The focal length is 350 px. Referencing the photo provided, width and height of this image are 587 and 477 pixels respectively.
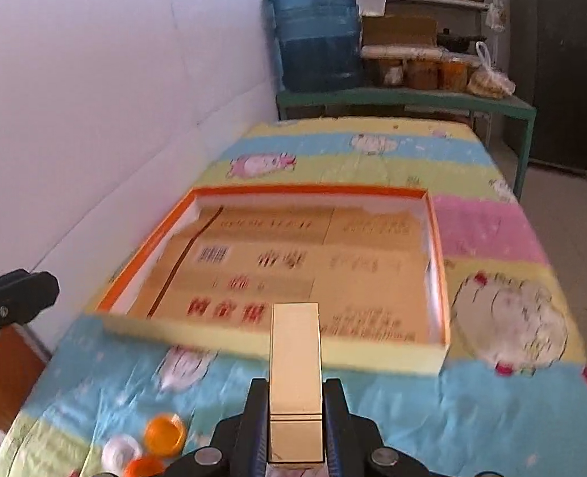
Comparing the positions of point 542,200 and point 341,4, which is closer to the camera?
point 341,4

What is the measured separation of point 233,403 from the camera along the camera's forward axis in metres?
0.23

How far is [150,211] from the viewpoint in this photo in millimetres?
477

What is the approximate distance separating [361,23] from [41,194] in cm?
105.8

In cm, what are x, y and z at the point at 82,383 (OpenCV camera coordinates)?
(-19.2, 12.2, 25.3)

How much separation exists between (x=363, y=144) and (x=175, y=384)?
1.706ft

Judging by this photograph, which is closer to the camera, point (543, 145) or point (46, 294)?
point (46, 294)

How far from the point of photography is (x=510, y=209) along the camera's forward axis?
0.40m

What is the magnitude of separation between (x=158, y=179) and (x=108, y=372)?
1.036 ft

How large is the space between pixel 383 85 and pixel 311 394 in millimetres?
1095

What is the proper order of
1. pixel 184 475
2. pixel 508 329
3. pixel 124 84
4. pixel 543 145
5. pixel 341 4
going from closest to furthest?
pixel 184 475 → pixel 508 329 → pixel 124 84 → pixel 341 4 → pixel 543 145

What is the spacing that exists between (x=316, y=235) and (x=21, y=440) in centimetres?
36.8

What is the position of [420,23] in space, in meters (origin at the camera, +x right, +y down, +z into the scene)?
(0.405, -0.734, 0.942)

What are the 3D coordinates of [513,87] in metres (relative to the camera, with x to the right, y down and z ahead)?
(0.696, -0.524, 0.892)

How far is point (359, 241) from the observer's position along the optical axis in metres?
0.36

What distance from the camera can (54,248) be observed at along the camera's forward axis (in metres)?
0.31

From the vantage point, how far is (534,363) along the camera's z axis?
0.710 feet

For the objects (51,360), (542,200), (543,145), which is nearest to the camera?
(51,360)

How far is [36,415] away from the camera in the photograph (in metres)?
0.22

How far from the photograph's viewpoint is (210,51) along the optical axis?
0.62 metres

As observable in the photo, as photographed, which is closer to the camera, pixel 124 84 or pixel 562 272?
pixel 124 84

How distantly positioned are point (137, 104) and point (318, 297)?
36.9 centimetres

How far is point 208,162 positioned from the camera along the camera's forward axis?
644 mm
